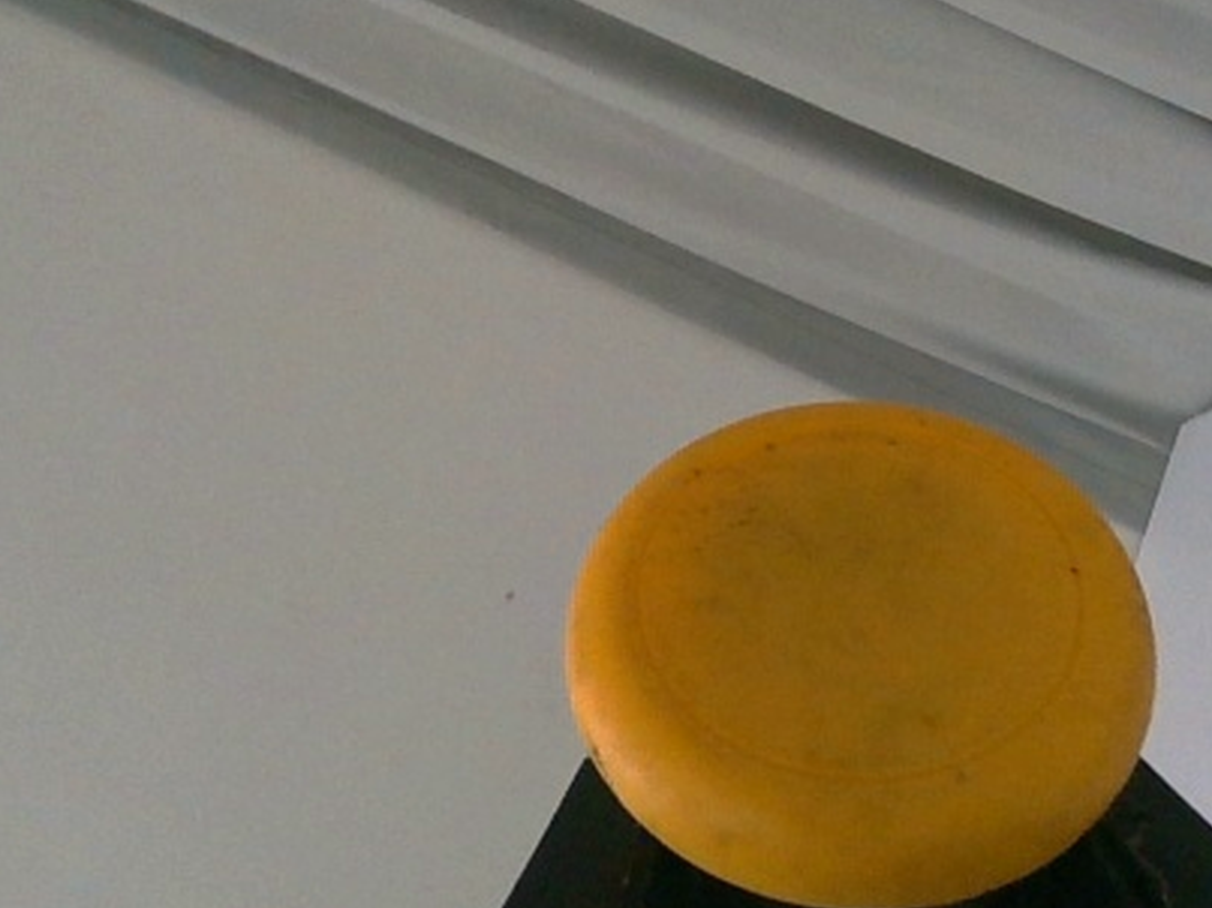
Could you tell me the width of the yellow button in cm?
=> 3.3 cm
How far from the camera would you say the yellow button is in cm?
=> 7.0 cm
